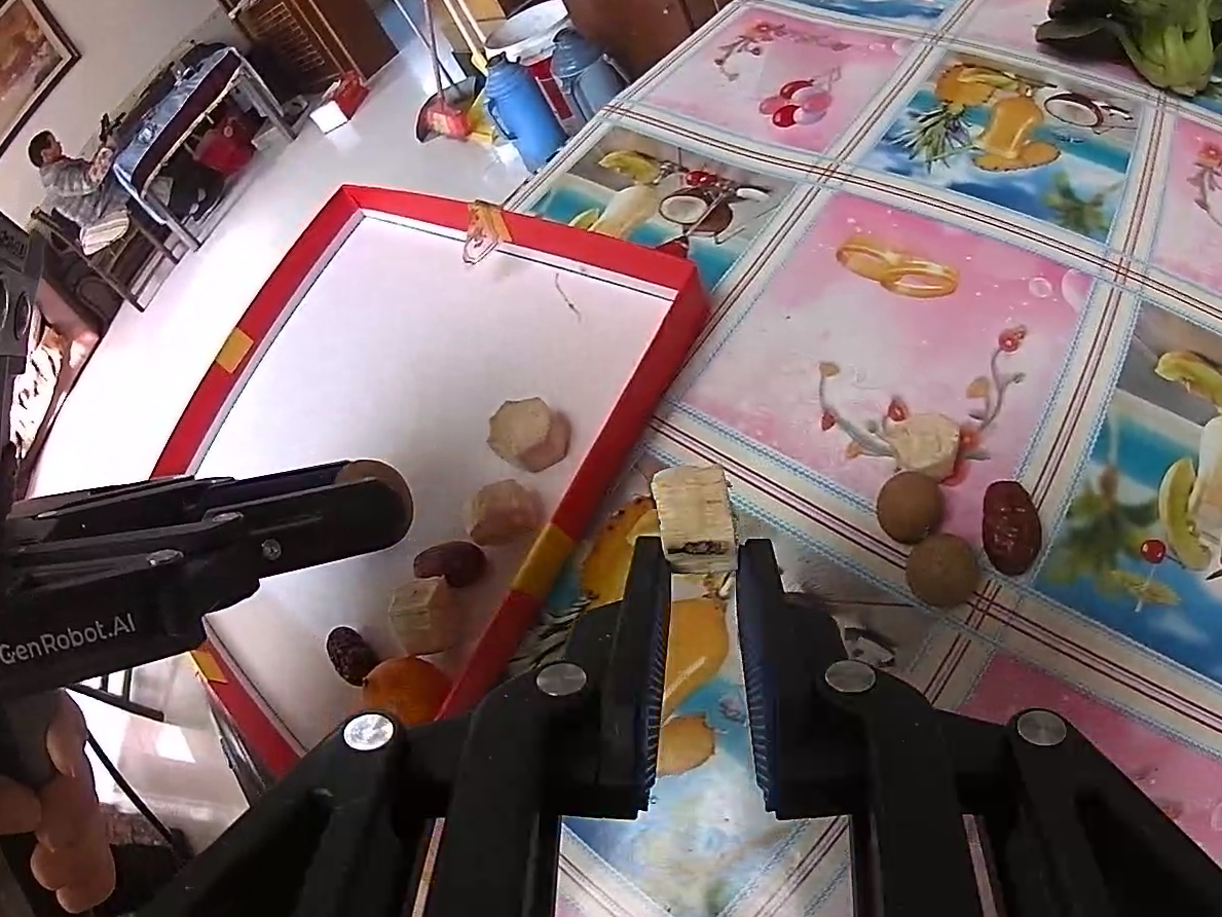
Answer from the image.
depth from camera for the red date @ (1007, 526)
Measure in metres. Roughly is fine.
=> 0.17 m
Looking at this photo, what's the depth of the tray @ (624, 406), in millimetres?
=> 220 mm
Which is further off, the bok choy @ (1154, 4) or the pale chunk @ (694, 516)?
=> The bok choy
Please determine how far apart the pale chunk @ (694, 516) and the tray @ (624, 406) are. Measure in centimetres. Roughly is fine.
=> 11 cm
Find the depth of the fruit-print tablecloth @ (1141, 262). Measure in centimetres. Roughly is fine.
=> 21 cm
